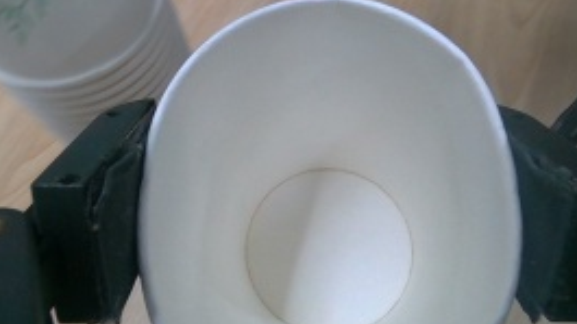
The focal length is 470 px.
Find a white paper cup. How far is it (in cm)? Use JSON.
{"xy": [329, 235], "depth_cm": 11.6}
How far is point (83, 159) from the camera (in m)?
0.07
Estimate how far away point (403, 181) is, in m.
0.11
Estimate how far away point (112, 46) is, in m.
0.15
